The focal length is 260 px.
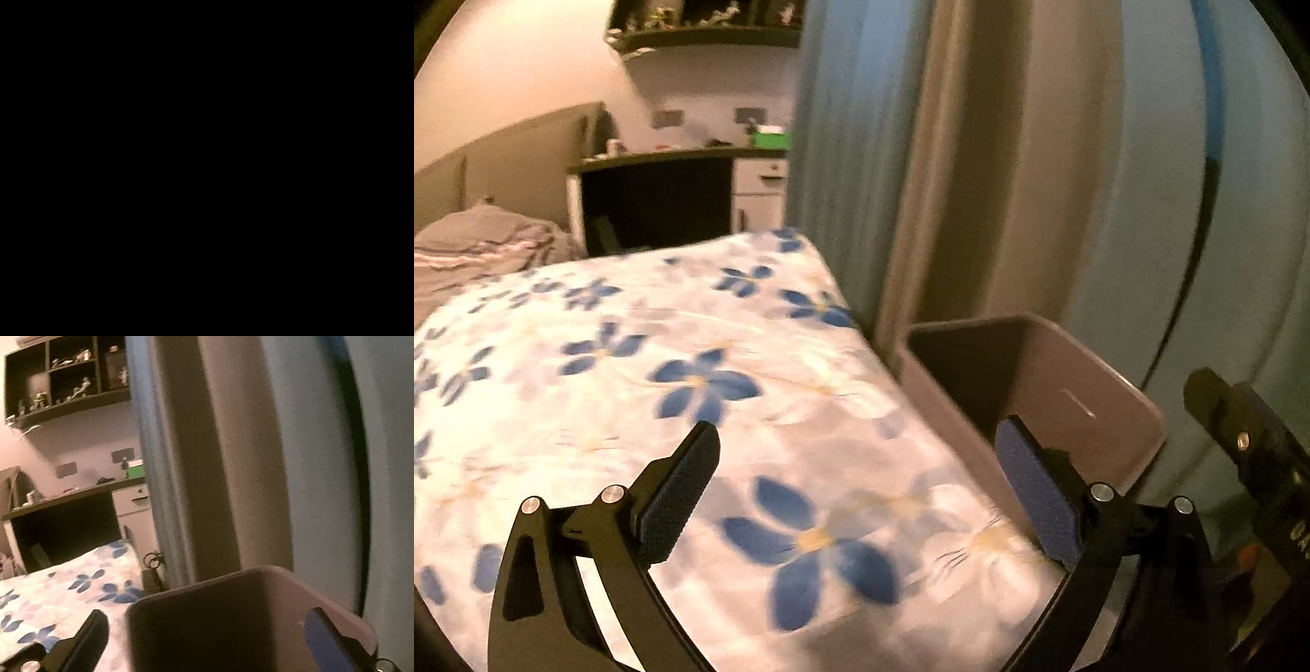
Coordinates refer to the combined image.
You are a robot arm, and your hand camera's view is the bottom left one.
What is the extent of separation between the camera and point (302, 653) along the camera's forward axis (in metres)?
0.311

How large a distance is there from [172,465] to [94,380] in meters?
1.620

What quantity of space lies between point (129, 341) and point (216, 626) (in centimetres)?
146.0

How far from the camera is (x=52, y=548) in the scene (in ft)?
5.203

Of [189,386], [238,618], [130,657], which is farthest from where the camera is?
[189,386]

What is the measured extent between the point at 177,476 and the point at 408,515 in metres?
0.385

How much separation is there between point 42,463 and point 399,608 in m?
2.183

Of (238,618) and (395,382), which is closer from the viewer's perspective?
(395,382)

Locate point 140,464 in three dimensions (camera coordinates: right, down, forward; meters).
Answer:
(-0.447, -0.272, 1.744)

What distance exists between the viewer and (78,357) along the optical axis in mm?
1554

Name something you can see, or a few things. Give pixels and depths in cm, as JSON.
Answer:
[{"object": "blue-and-beige curtain", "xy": [292, 435], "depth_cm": 29.2}]

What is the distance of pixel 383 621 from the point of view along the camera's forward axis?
180mm

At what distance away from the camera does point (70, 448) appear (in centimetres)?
181.7

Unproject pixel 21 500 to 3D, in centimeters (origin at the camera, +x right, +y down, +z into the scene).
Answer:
(-135.6, -7.8, 157.2)

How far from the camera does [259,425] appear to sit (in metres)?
0.353

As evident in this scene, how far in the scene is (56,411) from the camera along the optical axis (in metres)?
1.591

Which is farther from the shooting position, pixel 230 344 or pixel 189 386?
pixel 189 386

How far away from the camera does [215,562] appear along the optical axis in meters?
0.498
